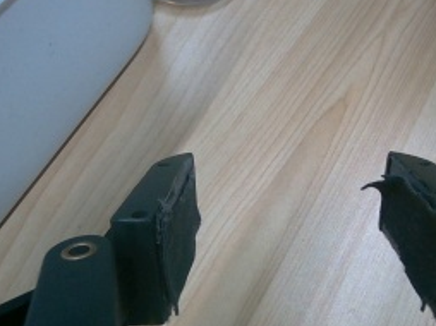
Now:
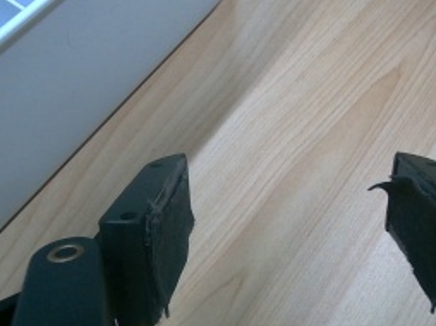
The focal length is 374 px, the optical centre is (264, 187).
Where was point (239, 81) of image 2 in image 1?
[170, 133]
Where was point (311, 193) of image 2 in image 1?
[259, 252]
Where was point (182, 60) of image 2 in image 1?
[105, 117]
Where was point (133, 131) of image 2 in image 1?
[54, 206]
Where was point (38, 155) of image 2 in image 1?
out of view
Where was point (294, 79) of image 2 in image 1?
[231, 124]
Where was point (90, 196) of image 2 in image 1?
[9, 290]
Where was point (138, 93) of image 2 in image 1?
[57, 161]
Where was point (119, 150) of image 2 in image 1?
[39, 231]
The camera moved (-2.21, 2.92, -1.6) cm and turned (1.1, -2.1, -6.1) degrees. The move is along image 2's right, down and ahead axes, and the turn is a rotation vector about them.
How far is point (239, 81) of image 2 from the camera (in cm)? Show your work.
Same point in image 1: (170, 133)
Lens distortion: small
Without the rotation = (170, 133) rotated by (-1.1, 2.1, 6.1) degrees = (190, 132)
Disparity in y = 132 - 81 = 51 px
Pixels from centre = 132 - 187 = -55 px
Depth = (focal length × move down - pixels from centre × move ahead) / disparity = (374 × 2.92 - (-55) × (-1.6)) / 51 = (1092.08 - 88) / 51 = 1004.08 / 51 = 19.7 cm
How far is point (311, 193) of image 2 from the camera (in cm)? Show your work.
Same point in image 1: (259, 252)
Lens distortion: small
Without the rotation = (259, 252) rotated by (-1.1, 2.1, 6.1) degrees = (265, 259)
Disparity in y = 259 - 193 = 66 px
Pixels from centre = 259 - 187 = 72 px
Depth = (focal length × move down - pixels from centre × move ahead) / disparity = (374 × 2.92 - 72 × (-1.6)) / 66 = (1092.08 - (-115.2)) / 66 = 1207.28 / 66 = 18.3 cm
